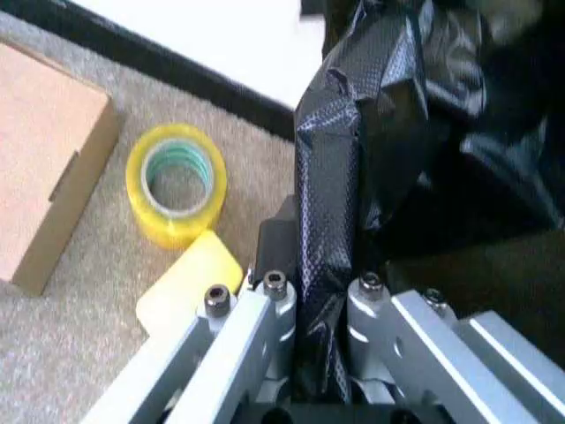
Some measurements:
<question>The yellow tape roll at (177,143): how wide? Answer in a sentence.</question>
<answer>The span of the yellow tape roll at (177,143) from edge to edge is 11.7 centimetres.</answer>
